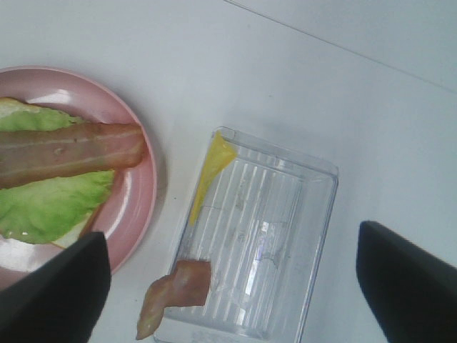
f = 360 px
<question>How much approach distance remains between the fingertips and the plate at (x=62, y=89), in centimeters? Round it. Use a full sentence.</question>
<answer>Counting only the direction the gripper points, the plate at (x=62, y=89) is ahead of the jaw tips by 24 centimeters.</answer>
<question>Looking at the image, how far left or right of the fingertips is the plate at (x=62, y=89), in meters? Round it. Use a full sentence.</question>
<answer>Centering the tool tip on the plate at (x=62, y=89) calls for a sideways translation of 0.15 meters to the left.</answer>
